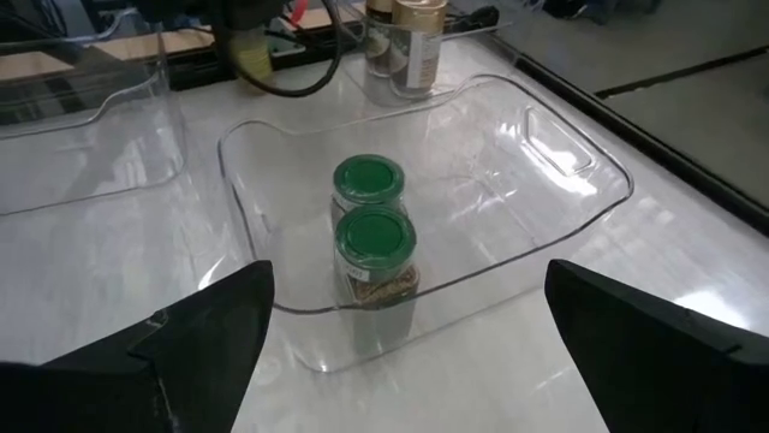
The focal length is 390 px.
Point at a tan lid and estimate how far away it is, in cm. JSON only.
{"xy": [410, 17], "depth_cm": 43.1}
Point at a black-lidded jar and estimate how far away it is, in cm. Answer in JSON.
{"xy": [380, 60], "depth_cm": 49.5}
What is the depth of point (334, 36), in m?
0.56
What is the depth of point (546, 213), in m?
0.38
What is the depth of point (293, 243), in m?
0.34
